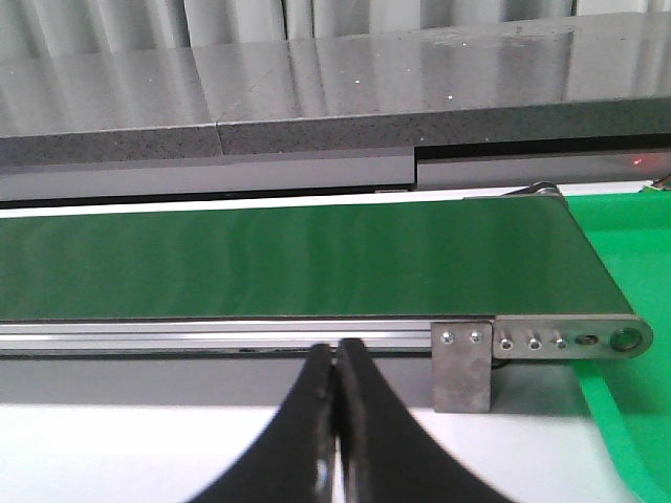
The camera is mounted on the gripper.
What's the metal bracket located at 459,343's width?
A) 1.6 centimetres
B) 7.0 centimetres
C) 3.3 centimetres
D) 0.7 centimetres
C)
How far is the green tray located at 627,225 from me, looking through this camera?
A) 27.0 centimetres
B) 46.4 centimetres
B)
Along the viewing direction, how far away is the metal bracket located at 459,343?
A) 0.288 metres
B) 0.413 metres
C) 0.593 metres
A)
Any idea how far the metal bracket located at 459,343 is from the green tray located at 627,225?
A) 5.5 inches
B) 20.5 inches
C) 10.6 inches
C)
